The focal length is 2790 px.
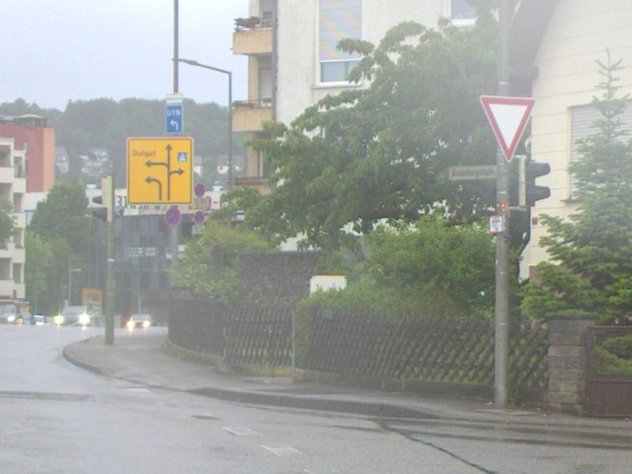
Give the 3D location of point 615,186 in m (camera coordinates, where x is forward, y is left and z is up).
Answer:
(32.27, -3.46, 0.58)

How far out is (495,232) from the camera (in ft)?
121

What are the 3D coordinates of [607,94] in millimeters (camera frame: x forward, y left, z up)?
(37904, -3956, 1928)

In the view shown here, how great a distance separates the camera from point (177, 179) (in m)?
62.5

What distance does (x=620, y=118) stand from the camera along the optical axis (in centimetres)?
3761

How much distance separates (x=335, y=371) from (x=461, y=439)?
994cm

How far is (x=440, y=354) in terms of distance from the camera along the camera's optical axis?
33308mm

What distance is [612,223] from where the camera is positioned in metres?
32.0

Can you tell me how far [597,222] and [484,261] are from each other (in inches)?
146

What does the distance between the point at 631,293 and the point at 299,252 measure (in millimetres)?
21224

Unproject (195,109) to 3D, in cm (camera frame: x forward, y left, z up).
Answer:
(6269, 271, 284)

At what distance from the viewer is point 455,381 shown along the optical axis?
33001 mm

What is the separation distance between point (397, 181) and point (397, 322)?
334 inches

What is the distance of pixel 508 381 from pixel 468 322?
851 millimetres

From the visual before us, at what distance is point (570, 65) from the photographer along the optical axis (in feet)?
127

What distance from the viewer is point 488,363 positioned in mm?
32610

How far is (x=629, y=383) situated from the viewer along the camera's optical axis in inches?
1212
